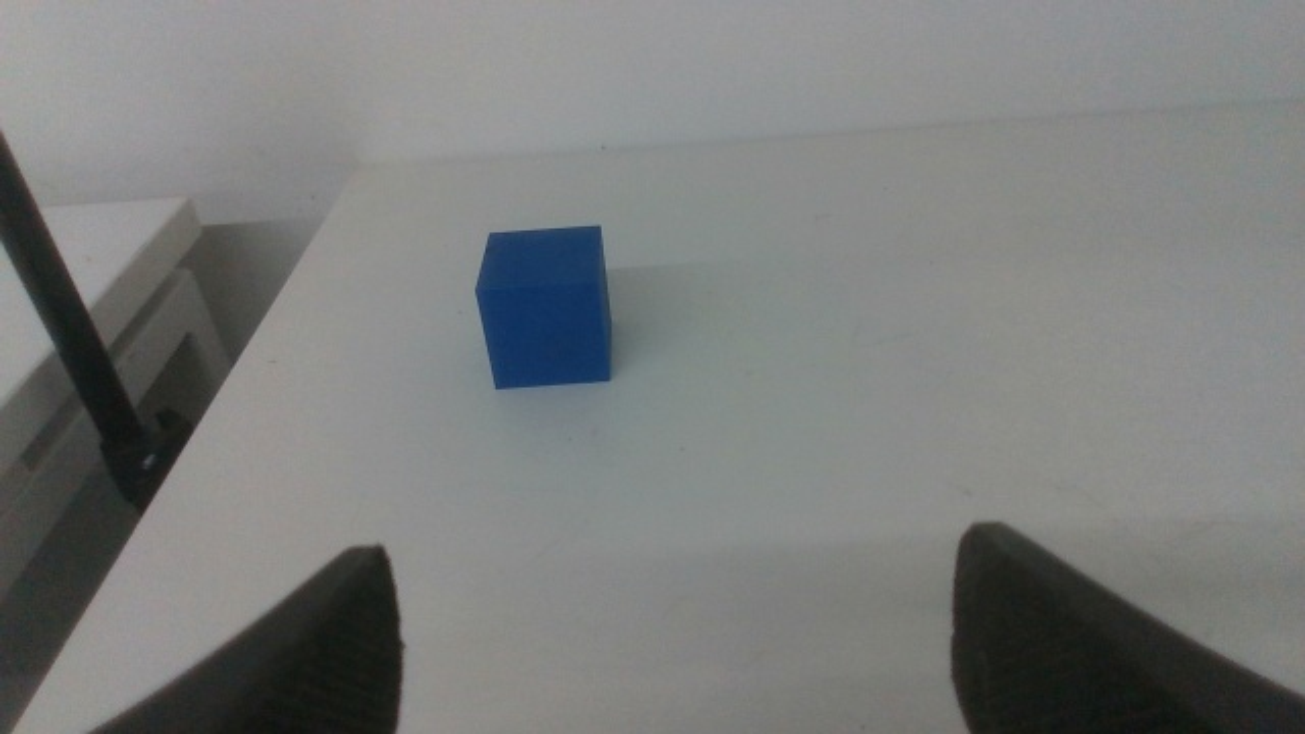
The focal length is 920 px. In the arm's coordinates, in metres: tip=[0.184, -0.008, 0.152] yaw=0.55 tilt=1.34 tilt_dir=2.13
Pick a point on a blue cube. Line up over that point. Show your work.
Blue cube: at (547, 306)
Spot straight below the gripper: below the picture
Error right in the picture: about -0.049 m
Error up in the picture: about 0.241 m
Picture right, in the arm's axes = (cos(yaw), sin(yaw)) = (cos(0.55), sin(0.55)) = (0.853, 0.523)
Picture up, in the arm's axes = (-sin(yaw), cos(yaw)) = (-0.523, 0.853)
Move = error right * picture right + error up * picture up = -0.049 * (0.853, 0.523) + 0.241 * (-0.523, 0.853) = (-0.168, 0.180) m
Goal = tip + move = (0.184, -0.008) + (-0.168, 0.180) = (0.016, 0.172) m
Distance to move = sqrt((-0.168)^2 + 0.180^2) = 0.246 m
Lined up to begin with (within 0.02 m)? 0.246 >= 0.02, so no
